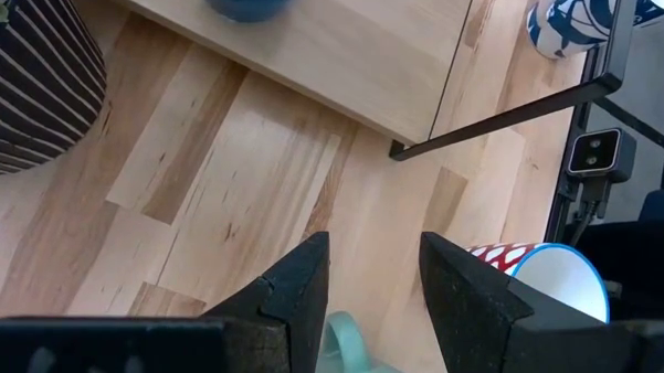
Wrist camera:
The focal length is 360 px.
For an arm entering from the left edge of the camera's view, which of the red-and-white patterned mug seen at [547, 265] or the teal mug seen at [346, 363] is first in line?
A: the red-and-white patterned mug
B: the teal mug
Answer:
B
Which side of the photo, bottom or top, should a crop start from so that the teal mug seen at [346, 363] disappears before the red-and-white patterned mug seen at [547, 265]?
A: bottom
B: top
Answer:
A
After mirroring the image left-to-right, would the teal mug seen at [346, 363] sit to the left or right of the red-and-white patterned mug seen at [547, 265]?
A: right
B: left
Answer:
A
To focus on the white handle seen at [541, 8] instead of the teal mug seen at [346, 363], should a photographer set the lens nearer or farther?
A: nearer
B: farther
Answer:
B
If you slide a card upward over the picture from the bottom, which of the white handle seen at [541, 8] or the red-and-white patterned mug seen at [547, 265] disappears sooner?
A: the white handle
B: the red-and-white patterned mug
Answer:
B
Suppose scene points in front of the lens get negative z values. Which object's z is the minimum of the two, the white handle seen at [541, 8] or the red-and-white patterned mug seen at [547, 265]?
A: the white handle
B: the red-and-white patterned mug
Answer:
A
